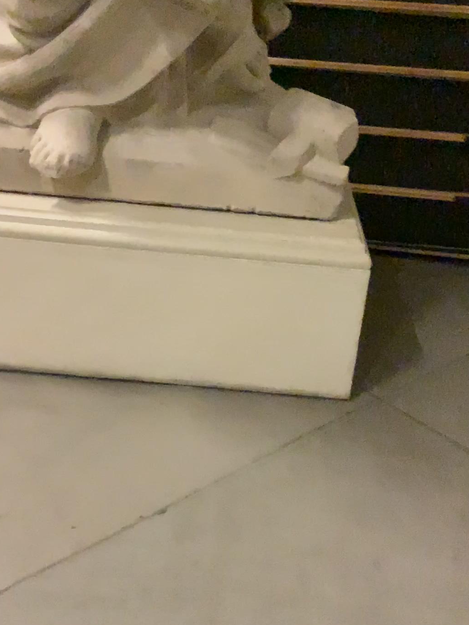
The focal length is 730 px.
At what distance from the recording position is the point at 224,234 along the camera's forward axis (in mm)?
1973

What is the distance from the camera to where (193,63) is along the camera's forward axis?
84.0 inches

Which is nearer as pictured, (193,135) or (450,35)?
(193,135)

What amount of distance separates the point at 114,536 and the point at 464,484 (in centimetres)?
88

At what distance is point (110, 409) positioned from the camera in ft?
6.69

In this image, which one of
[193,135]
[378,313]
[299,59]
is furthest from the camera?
[299,59]

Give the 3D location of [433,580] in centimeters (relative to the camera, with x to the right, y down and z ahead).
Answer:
(42, 57, 155)

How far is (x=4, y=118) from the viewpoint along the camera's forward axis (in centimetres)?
209

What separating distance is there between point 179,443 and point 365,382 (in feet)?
2.13

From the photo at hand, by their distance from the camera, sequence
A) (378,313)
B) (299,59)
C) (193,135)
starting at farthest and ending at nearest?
1. (299,59)
2. (378,313)
3. (193,135)

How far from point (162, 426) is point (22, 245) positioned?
0.63m

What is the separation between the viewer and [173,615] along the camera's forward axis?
1421mm

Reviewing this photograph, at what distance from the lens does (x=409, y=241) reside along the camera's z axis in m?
3.30

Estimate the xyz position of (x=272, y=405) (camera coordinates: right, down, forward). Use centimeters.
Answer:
(11, 27, 209)

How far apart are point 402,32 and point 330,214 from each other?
149 centimetres

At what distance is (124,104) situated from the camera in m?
2.05

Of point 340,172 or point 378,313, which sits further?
point 378,313

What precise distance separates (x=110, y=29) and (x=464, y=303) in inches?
68.4

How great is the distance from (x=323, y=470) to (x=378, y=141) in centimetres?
180

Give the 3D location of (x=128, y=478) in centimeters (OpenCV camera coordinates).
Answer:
(-26, 40, 179)

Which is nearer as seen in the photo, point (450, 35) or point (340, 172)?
point (340, 172)

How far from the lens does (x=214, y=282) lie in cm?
201

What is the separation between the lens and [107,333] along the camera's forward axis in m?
2.11
